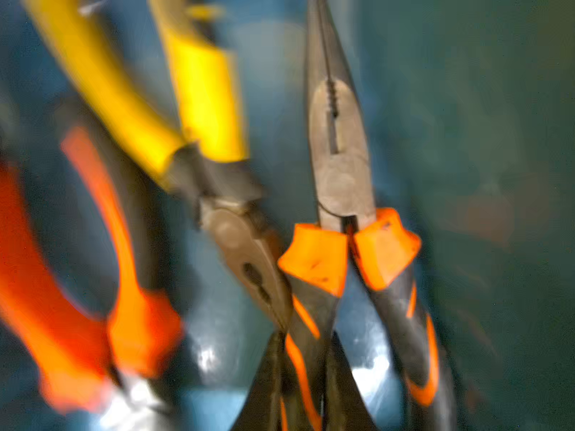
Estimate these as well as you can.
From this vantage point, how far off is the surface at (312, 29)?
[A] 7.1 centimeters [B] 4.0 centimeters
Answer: [A] 7.1 centimeters
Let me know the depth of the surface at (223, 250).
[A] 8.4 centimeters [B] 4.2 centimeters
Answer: [A] 8.4 centimeters
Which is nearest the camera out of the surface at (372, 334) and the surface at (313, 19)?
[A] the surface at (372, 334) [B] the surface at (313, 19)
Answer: [B] the surface at (313, 19)
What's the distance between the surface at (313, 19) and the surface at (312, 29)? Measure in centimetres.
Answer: 0.3 centimeters.
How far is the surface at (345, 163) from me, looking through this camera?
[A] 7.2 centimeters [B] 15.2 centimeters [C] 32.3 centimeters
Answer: [A] 7.2 centimeters
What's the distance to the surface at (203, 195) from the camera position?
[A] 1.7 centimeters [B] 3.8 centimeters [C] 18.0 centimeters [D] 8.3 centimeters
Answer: [D] 8.3 centimeters
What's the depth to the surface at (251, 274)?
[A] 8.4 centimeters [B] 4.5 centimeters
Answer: [A] 8.4 centimeters
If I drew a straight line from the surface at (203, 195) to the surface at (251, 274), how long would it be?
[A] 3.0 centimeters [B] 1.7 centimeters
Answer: [A] 3.0 centimeters
